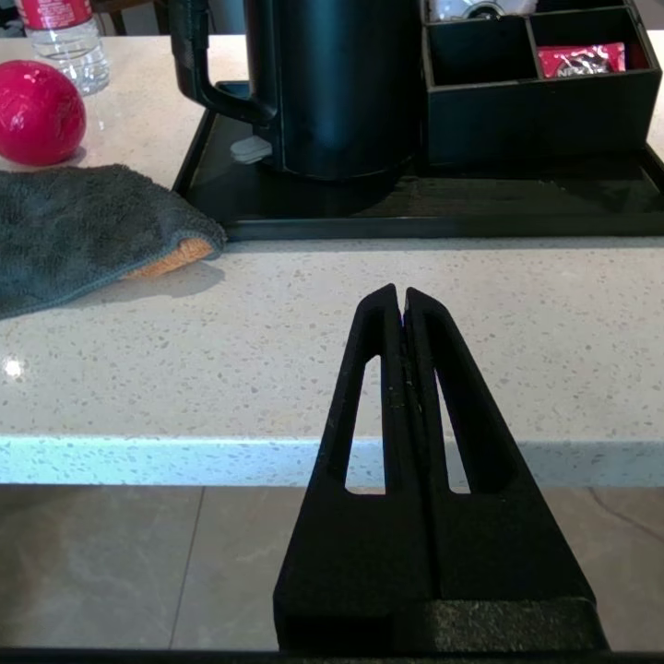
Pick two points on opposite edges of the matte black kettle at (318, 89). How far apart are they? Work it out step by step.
Real span ≈ 17.6 cm
Edges: (181, 89), (421, 89)
Span in the image = 421 − 181 = 240 px
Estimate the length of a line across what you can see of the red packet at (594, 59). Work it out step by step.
Real span ≈ 6.4 cm
Edges: (541, 62), (625, 58)
Span in the image = √((625 − 541)² + (62 − 58)²) = 84 px
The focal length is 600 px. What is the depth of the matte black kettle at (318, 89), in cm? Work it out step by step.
Distance from the camera = focal length × real span ÷ span in the image = 600 × 17.6 ÷ 240 = 44.0 cm
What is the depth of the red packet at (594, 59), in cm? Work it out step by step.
Distance from the camera = focal length × real span ÷ span in the image = 600 × 6.4 ÷ 84 = 45.7 cm
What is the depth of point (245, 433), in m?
0.301
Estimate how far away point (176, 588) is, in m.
1.156
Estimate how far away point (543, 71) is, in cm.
47.9
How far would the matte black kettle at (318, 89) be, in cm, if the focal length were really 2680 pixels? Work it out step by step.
Distance from the camera = focal length × real span ÷ span in the image = 2680 × 17.6 ÷ 240 = 196.5 cm
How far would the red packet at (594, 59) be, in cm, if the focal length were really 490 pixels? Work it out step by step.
Distance from the camera = focal length × real span ÷ span in the image = 490 × 6.4 ÷ 84 = 37.3 cm
